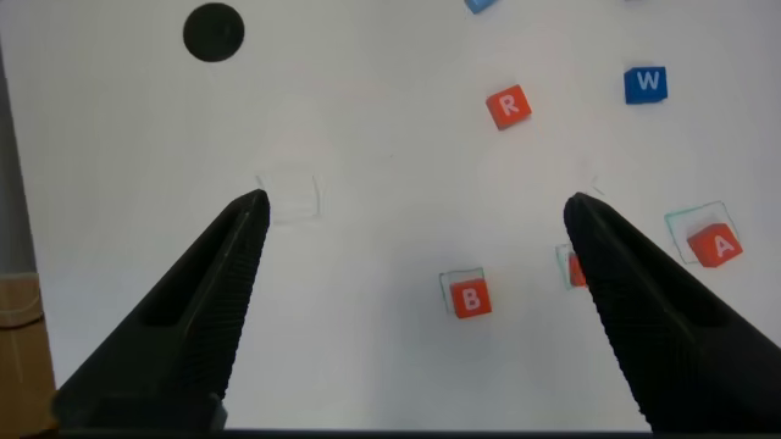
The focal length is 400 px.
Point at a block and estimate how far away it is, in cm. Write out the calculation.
Position in the image: (714, 243)
Edge pixels: (705, 229), (725, 261)
Apparent size = √((725 − 705)² + (261 − 229)²) = 38 px
Actual size ≈ 3.2 cm
Depth = focal length × actual size / apparent size = 400 × 3.2 / 38 = 33.7 cm
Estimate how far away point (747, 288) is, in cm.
35.6
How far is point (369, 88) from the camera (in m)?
0.367
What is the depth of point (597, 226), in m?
0.104
